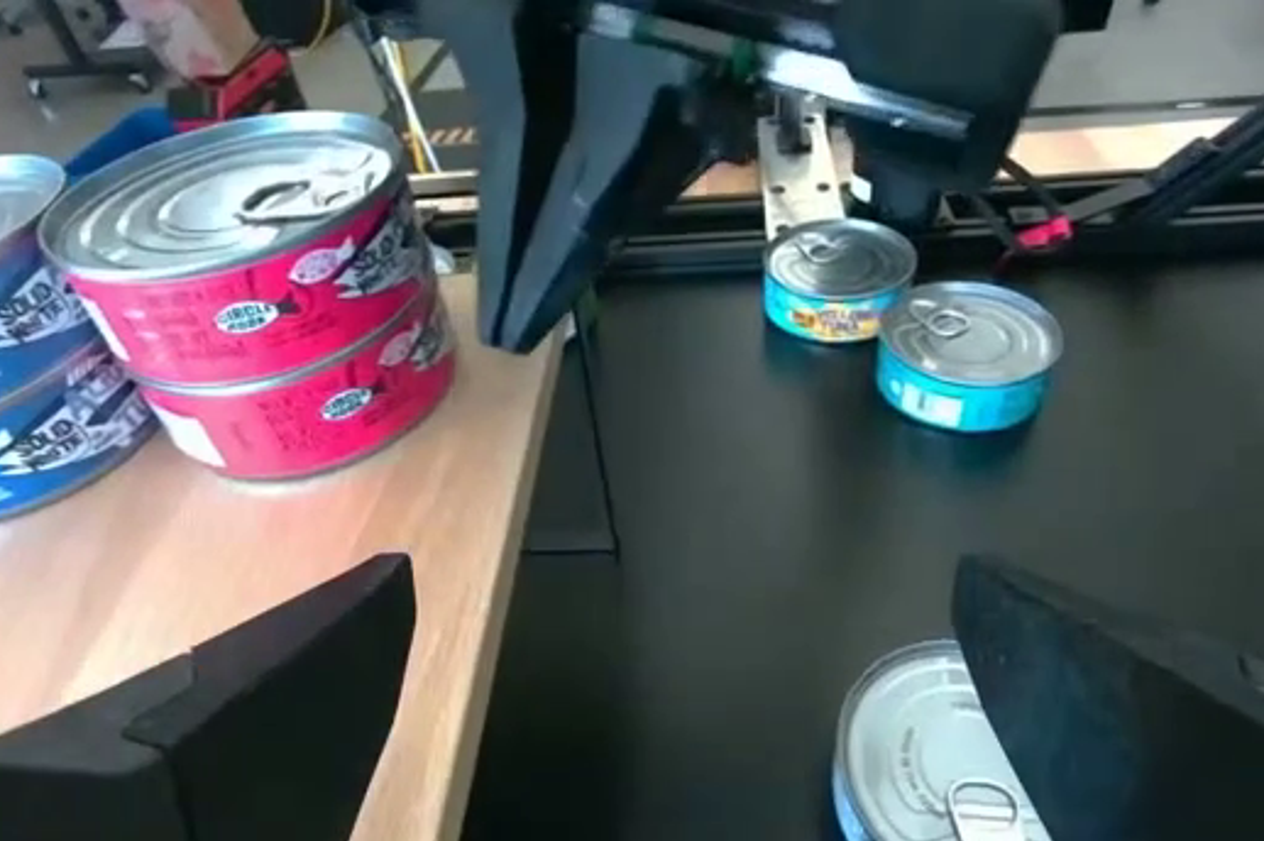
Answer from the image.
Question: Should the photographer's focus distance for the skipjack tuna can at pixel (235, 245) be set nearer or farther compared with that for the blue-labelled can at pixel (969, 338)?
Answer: nearer

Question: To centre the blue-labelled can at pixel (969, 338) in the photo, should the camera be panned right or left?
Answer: right

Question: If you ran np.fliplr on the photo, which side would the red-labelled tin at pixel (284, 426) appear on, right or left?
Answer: right

